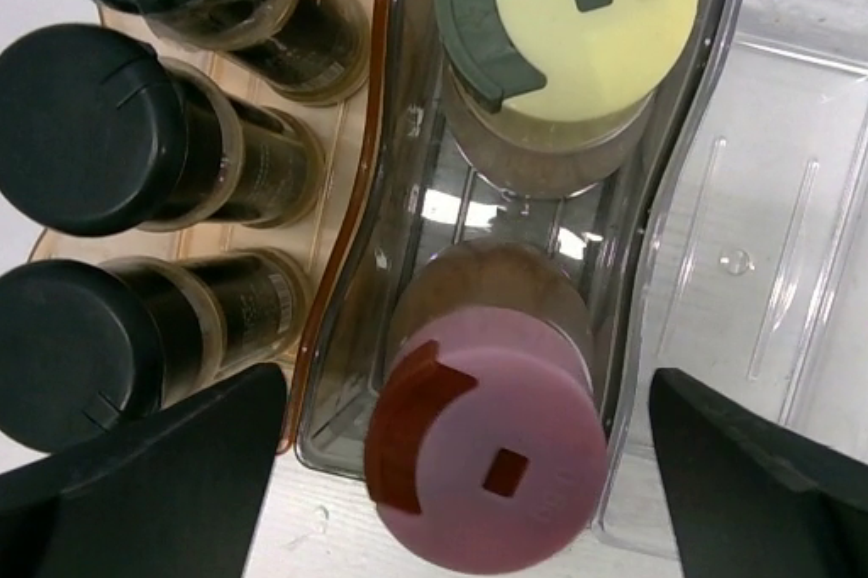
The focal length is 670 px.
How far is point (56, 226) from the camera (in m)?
0.13
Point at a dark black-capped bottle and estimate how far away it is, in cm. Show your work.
Pixel: (104, 136)
Edge pixels: (150, 48), (150, 229)
Size in the image = 229 - 48 = 181 px
Actual size ~ 3.6 cm
Distance from the camera = focal length * actual size / size in the image = 670 * 3.6 / 181 = 13.3 cm
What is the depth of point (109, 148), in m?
0.13
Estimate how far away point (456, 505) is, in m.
0.11
